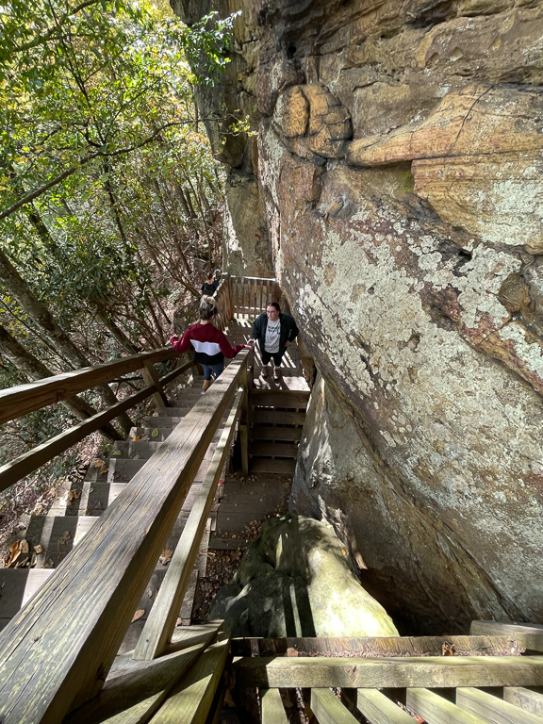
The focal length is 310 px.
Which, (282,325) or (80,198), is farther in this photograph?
(80,198)

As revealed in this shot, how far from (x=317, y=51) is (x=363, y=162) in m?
1.61

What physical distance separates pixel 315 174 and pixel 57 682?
3.77 m

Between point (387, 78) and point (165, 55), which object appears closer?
point (387, 78)

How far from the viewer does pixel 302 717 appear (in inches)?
91.8

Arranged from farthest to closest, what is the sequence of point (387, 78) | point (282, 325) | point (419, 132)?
point (282, 325), point (387, 78), point (419, 132)

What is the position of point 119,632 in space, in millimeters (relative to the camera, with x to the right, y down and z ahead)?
(-382, 678, 778)

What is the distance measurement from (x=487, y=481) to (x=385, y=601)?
279cm

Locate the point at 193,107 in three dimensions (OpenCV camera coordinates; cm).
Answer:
(-247, -807, 985)

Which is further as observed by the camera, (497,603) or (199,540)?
(497,603)

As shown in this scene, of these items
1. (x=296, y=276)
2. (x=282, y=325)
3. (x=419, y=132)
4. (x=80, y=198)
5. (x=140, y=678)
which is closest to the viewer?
(x=140, y=678)

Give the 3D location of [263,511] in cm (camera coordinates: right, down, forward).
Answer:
(-15, 275, 571)

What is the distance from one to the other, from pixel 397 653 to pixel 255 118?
27.9ft

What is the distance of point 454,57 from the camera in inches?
88.1

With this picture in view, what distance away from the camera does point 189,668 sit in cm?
109

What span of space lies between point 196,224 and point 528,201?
42.3 feet

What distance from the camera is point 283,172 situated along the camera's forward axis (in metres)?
3.73

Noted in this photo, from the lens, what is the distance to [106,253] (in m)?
6.41

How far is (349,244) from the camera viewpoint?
9.19ft

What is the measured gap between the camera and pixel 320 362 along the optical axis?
12.1ft

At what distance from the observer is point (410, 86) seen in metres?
2.52

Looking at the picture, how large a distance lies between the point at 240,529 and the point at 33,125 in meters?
7.36

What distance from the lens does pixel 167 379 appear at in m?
4.99
